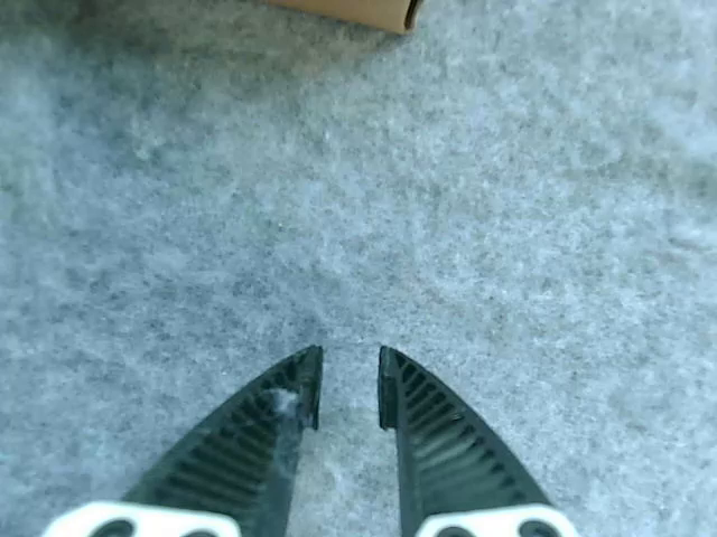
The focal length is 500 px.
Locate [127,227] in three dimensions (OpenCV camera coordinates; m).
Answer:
(-0.062, -0.010, 0.128)

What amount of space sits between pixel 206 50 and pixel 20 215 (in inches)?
2.48

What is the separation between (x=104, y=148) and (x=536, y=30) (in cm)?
12.3

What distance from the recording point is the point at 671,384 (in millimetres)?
139

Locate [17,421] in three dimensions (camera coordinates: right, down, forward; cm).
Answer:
(-8.4, 3.6, 12.0)

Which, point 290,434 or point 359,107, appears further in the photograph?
point 359,107

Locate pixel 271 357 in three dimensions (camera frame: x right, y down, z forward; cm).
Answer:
(-2.5, 2.2, 12.8)

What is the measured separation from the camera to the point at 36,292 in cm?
12.4

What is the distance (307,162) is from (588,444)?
0.348 ft

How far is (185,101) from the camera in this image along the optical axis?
0.13 meters

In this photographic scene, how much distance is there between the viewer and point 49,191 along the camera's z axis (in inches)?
4.99

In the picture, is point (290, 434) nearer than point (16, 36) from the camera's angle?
Yes

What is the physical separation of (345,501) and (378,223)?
0.234ft

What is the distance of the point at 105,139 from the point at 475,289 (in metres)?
0.10

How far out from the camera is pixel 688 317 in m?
0.14

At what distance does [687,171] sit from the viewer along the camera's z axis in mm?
146

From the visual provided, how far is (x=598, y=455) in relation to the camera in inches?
5.30

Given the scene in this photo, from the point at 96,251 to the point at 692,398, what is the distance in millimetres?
162

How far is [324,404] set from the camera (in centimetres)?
12.8

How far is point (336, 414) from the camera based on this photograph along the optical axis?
129 millimetres

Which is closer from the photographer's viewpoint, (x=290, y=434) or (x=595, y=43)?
(x=290, y=434)
